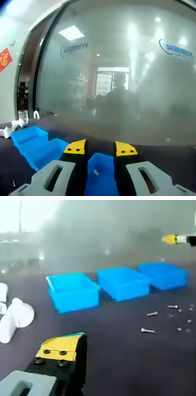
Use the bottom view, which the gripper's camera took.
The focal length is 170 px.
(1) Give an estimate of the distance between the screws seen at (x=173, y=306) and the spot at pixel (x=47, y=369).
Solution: 400 millimeters
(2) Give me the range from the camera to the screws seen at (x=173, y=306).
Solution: 416 millimeters
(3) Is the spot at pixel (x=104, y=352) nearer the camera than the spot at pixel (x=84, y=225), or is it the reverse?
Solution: the spot at pixel (x=104, y=352)
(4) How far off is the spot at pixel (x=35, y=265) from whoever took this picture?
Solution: 700 millimeters
